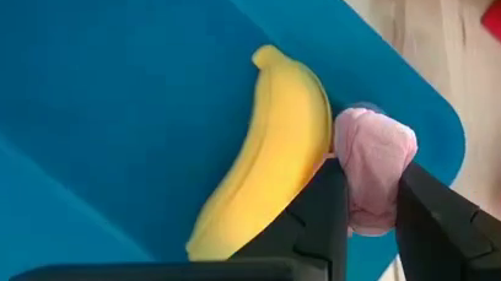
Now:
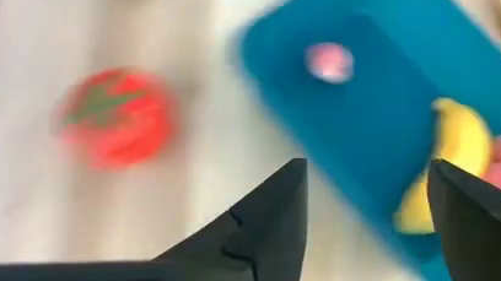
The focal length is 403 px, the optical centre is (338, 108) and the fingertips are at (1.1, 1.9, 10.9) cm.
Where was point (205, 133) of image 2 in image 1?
out of view
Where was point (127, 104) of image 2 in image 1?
out of view
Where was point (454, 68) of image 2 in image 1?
out of view
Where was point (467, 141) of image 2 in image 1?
[294, 115]
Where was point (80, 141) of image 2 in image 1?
out of view
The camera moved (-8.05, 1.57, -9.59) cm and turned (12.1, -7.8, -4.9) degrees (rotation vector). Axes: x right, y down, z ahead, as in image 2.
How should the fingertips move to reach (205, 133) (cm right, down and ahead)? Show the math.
In image 1: out of view, so can't triangulate
Depth ~ 25.6 cm
Right of the camera = (x - centre x) * depth / focal length = (205 - 338) * 25.6 / 403 = -8.4 cm
Down from the camera = (y - centre y) * depth / focal length = (133 - 108) * 25.6 / 403 = 1.6 cm
From the fingertips = (right, down, depth) - fingertips = (-8.4, 1.6, 25.6) - (1.1, 1.9, 10.9) = (-9.5, -0.3, 14.7) cm
Is that point where the fingertips would close? no
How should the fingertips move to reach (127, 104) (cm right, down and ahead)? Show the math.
In image 1: out of view, so can't triangulate
Depth ~ 20.8 cm
Right of the camera = (x - centre x) * depth / focal length = (127 - 338) * 20.8 / 403 = -10.9 cm
Down from the camera = (y - centre y) * depth / focal length = (104 - 108) * 20.8 / 403 = -0.2 cm
From the fingertips = (right, down, depth) - fingertips = (-10.9, -0.2, 20.8) - (1.1, 1.9, 10.9) = (-12.0, -2.1, 9.9) cm
Is that point where the fingertips would close? no
